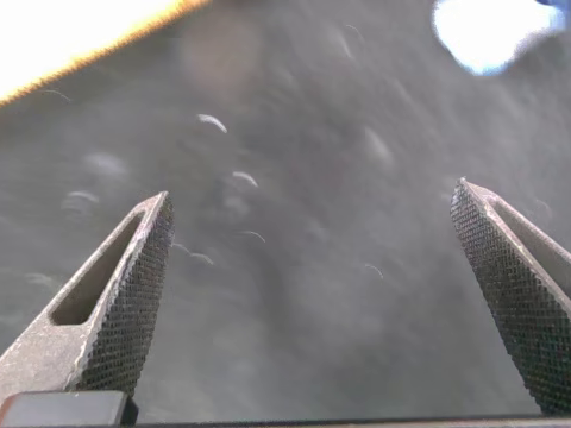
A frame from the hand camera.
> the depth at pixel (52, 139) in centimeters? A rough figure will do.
Maybe 20 centimeters.
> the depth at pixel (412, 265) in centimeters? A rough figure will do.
Maybe 23 centimeters.
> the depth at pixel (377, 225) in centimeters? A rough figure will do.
Maybe 23 centimeters.
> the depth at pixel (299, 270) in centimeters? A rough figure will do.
Maybe 22 centimeters.
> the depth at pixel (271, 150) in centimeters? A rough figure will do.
Maybe 22 centimeters.
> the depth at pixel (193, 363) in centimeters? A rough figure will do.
Maybe 20 centimeters.
